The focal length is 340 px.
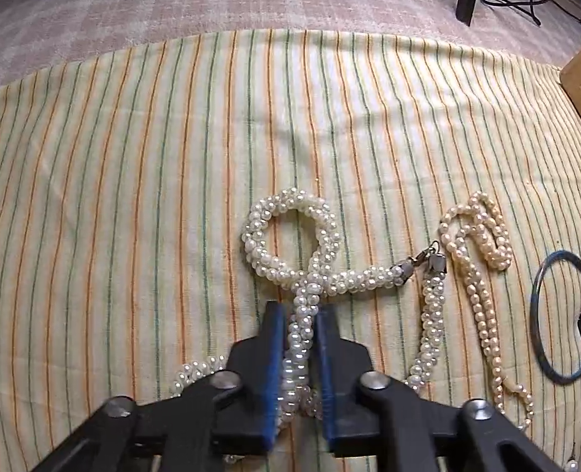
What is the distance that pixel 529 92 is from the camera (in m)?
0.186

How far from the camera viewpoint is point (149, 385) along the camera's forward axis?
0.106 metres

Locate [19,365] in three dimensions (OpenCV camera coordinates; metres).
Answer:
(-0.108, 0.052, 0.098)

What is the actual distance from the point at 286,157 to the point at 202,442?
11.3 centimetres

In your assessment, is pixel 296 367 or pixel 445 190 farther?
pixel 445 190

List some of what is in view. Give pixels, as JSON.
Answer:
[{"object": "bangle", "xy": [541, 310]}, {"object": "thick white pearl rope necklace", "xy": [295, 259]}, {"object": "thin cream pearl strand", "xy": [475, 279]}]

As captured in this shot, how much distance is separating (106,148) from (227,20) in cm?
10.5

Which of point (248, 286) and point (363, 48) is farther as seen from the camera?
point (363, 48)

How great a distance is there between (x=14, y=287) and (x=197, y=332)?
8.2 centimetres

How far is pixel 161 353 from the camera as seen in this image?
11.1 centimetres

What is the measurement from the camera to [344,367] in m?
0.085

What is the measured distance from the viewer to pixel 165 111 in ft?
0.469

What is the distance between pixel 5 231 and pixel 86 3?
172mm

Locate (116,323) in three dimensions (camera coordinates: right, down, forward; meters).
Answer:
(-0.063, 0.032, 0.111)

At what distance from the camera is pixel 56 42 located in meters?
0.154

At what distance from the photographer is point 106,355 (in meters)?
0.107

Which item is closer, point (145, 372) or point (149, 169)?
point (145, 372)

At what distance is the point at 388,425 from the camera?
6.4 centimetres
